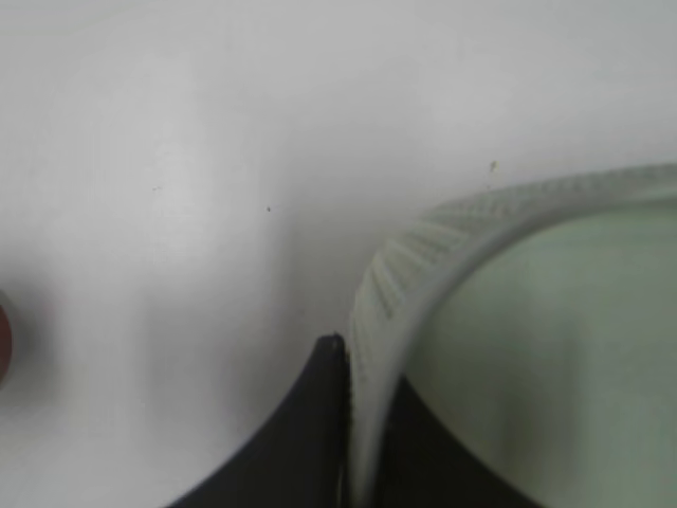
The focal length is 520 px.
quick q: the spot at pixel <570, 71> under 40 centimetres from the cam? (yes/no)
Yes.
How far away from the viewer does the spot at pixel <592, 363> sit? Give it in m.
0.183
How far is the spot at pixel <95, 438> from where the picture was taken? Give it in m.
0.206
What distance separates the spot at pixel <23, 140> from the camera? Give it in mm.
184
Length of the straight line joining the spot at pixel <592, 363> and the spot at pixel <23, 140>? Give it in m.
0.214
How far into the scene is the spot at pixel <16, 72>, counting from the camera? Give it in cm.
18.0
